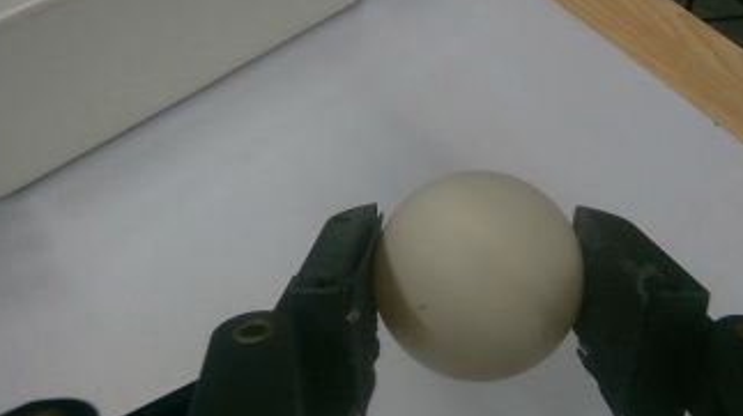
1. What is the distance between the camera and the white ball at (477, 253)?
85 mm
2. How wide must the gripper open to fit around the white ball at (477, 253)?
37 mm
